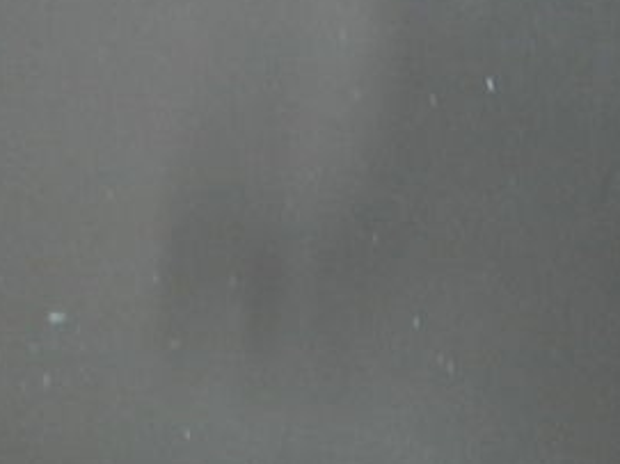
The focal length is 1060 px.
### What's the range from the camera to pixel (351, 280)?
27.6 centimetres

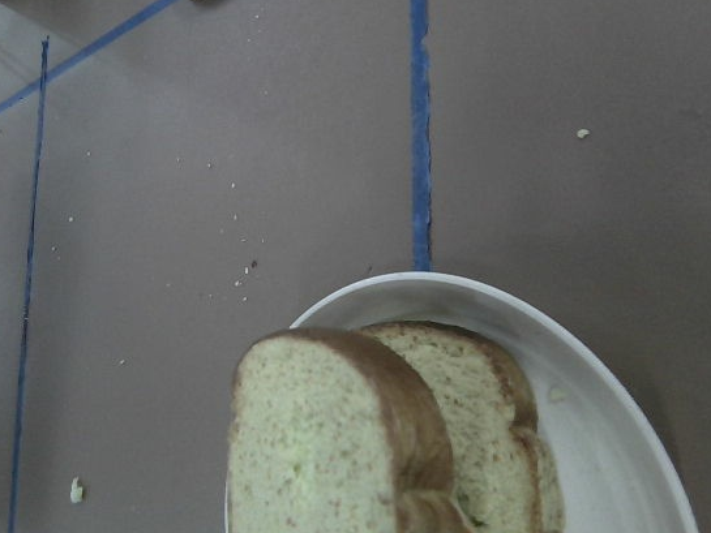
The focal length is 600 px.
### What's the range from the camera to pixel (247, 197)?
34.5 centimetres

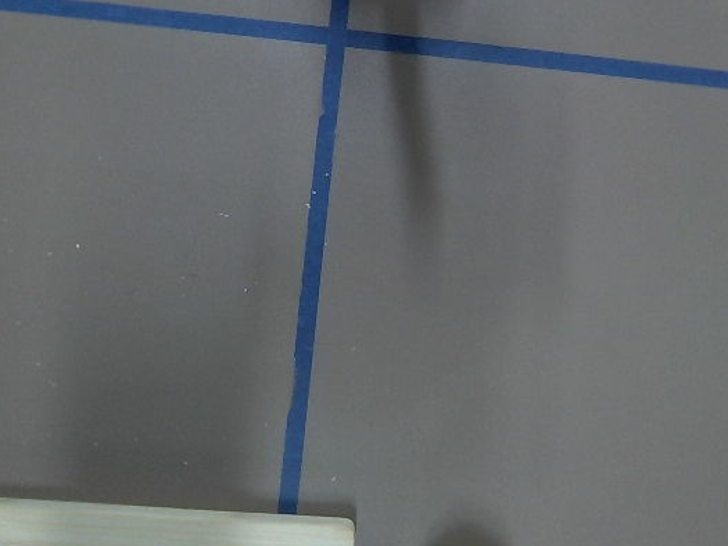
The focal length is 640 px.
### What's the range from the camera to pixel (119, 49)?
35.3 centimetres

